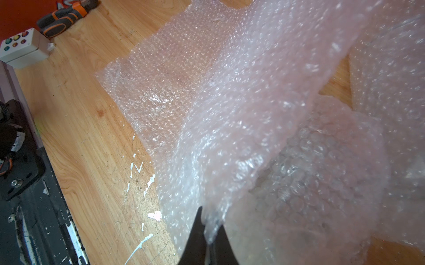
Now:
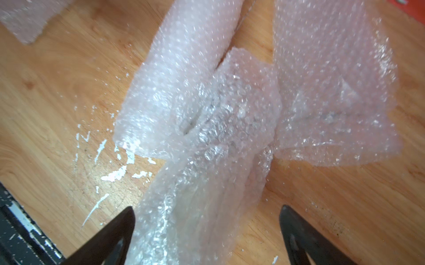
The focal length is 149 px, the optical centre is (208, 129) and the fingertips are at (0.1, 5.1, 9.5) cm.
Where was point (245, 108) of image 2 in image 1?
[342, 177]
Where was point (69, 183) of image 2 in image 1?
[118, 213]
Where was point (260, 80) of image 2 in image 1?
[361, 140]
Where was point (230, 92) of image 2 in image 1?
[319, 153]
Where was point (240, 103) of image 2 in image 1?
[335, 171]
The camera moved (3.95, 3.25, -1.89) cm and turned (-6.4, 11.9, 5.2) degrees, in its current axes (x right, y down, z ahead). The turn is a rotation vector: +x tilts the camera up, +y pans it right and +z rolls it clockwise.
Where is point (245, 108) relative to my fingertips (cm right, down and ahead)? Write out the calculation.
Same point in image 1: (342, 177)
Lens distortion: small
Corrected for the turn = (342, 177) rotated by (6.4, -11.9, -5.2) degrees = (294, 145)
Disparity in x = 294 − 245 = 49 px
Pixels from centre = 294 − 208 = 86 px
Depth = (focal length × move right − pixels from centre × move ahead) ÷ disparity = (149 × 3.95 − 86 × (-1.89)) ÷ 49 = (588.55 − (-162.54)) ÷ 49 = 751.09 ÷ 49 = 15.3 cm
Right of the camera = (x − centre x) × depth ÷ focal length = (245 − 208) × 15.3 ÷ 149 = 3.8 cm
Down from the camera = (y − centre y) × depth ÷ focal length = (108 − 129) × 15.3 ÷ 149 = -2.2 cm
From the fingertips = (right, down, depth) − fingertips = (3.8, -2.2, 15.3) − (0.1, 5.1, 9.5) = (3.7, -7.3, 5.8) cm
Between the fingers? no
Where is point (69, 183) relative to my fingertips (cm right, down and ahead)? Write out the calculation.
Same point in image 1: (118, 213)
Lens distortion: small
Corrected for the turn = (118, 213) rotated by (6.4, -11.9, -5.2) degrees = (86, 213)
Disparity in y = 213 − 183 = 30 px
Pixels from centre = 213 − 129 = 84 px
Depth = (focal length × move down − pixels from centre × move ahead) ÷ disparity = (149 × 3.25 − 84 × (-1.89)) ÷ 30 = (484.25 − (-158.76)) ÷ 30 = 643.01 ÷ 30 = 21.4 cm
Right of the camera ≈ -20.0 cm
Down from the camera ≈ 7.2 cm
From the fingertips = (right, down, depth) − fingertips = (-20.0, 7.2, 21.4) − (0.1, 5.1, 9.5) = (-20.1, 2.1, 11.9) cm
Between the fingers? no
